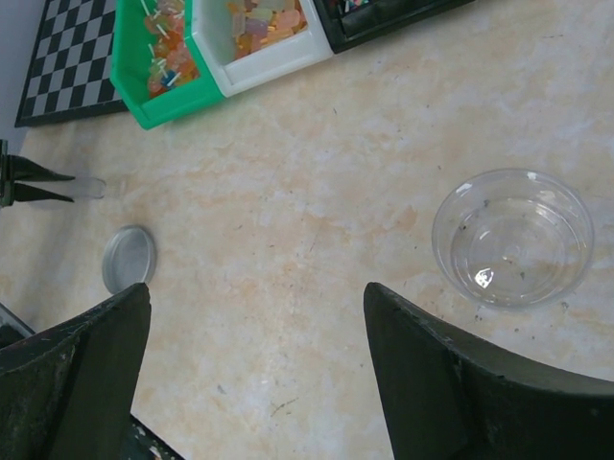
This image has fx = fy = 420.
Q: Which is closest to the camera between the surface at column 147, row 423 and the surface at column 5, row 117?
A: surface at column 147, row 423
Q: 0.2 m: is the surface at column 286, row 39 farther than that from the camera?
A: Yep
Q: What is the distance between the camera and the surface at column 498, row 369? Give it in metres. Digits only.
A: 0.08
